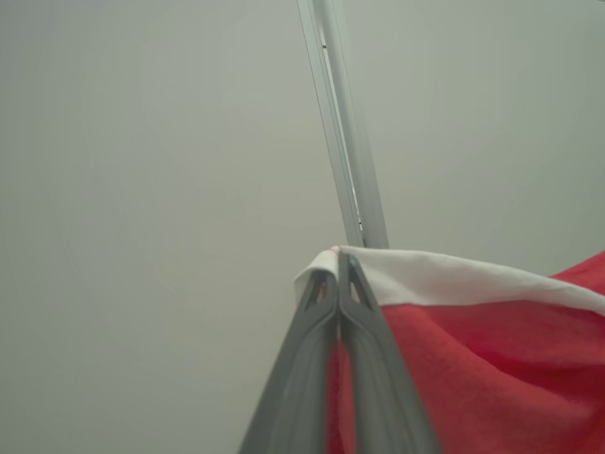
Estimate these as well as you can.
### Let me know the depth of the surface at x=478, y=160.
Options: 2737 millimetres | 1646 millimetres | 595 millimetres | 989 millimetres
595 millimetres

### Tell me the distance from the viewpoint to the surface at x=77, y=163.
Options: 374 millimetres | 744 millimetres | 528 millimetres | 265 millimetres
374 millimetres

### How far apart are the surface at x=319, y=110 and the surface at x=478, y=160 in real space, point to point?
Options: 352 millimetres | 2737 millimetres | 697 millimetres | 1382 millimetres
352 millimetres

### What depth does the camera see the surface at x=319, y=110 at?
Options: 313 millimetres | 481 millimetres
481 millimetres

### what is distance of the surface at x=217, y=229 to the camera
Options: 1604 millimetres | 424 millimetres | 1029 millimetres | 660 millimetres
424 millimetres

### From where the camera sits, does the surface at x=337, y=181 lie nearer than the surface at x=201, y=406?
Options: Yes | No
No

